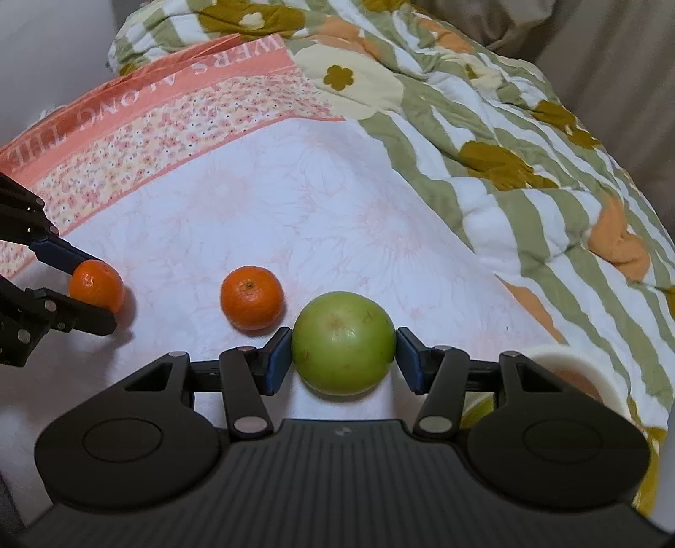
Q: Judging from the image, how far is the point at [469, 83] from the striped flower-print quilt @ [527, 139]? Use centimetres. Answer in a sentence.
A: The direct distance between the point at [469, 83] and the striped flower-print quilt @ [527, 139] works out to 20.1 cm.
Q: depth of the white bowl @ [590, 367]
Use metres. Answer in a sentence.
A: The z-distance from the camera to the white bowl @ [590, 367] is 0.152 m.
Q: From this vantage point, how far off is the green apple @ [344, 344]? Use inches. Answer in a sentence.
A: In camera coordinates, the green apple @ [344, 344] has a depth of 4.8 in.
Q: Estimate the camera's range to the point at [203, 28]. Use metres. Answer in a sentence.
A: The camera is separated from the point at [203, 28] by 0.667 m.
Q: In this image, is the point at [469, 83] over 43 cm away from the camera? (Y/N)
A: Y
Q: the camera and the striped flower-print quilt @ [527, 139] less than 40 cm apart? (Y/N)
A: N
